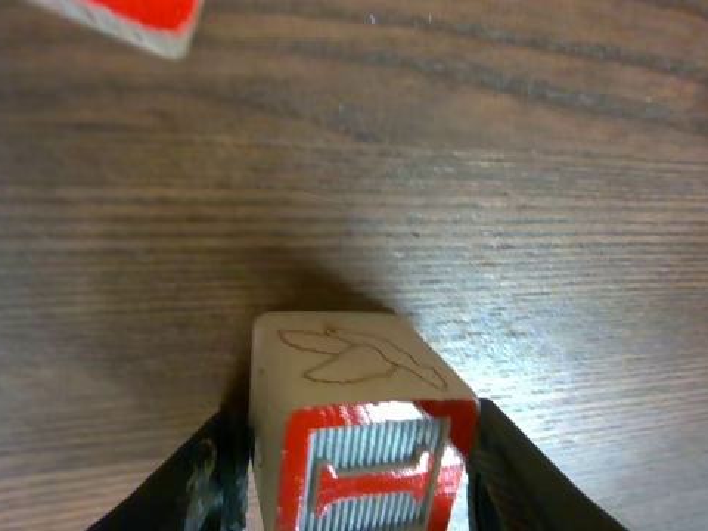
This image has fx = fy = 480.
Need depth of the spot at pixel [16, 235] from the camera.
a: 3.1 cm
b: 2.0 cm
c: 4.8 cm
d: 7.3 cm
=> d
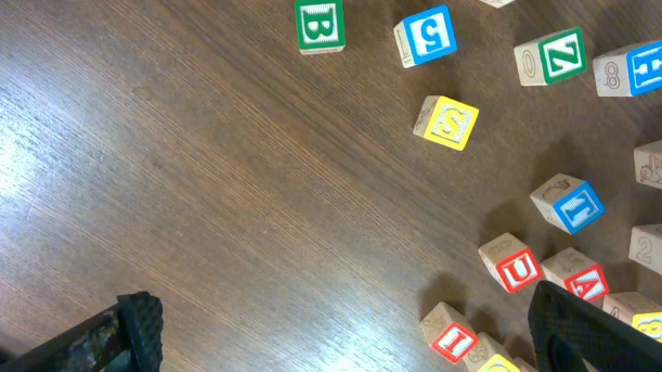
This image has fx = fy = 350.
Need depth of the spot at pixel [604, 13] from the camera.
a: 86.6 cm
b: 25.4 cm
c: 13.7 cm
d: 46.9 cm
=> b
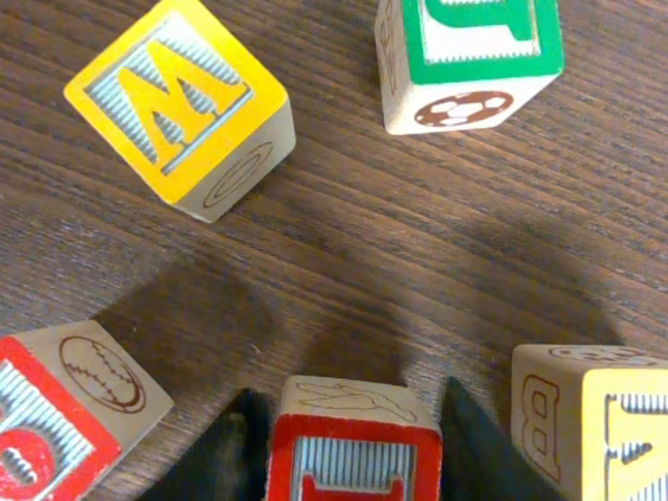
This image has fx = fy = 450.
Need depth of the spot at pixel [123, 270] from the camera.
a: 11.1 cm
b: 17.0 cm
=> a
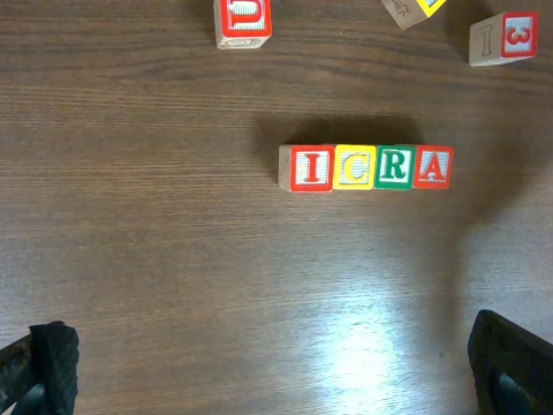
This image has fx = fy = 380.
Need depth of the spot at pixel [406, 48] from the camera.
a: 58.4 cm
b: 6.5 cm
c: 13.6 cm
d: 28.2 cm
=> d
